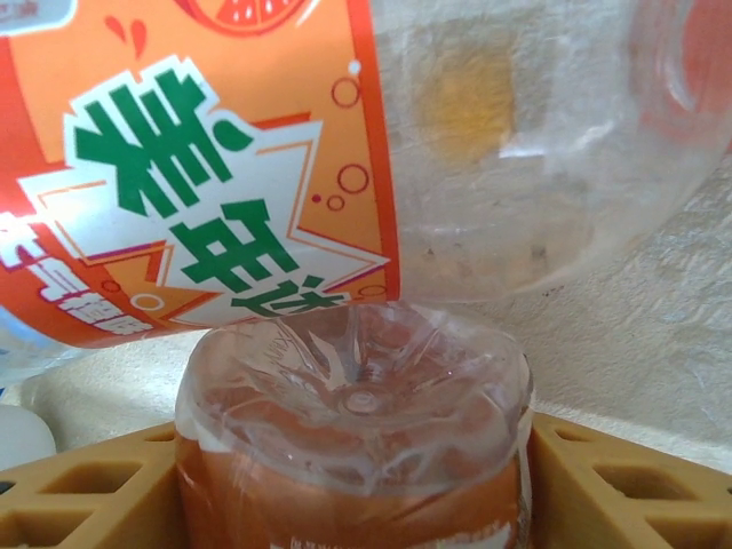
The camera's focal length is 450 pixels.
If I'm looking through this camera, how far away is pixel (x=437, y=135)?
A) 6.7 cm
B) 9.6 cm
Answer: B
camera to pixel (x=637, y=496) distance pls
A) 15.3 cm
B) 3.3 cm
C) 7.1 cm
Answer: C
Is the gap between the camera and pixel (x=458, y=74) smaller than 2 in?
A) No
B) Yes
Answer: A
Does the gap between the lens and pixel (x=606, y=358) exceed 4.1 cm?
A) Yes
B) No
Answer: A
